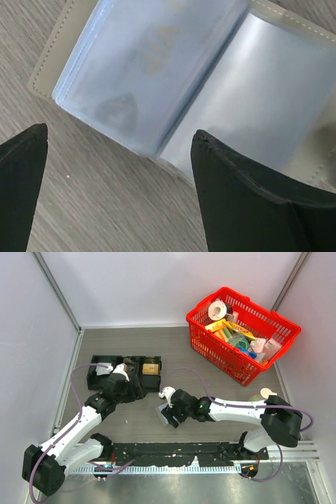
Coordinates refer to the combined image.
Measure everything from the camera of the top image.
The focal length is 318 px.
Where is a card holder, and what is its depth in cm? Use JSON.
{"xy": [154, 58], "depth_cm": 16.1}
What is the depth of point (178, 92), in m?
0.163
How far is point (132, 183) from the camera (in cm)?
19.0
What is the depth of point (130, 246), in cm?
20.0
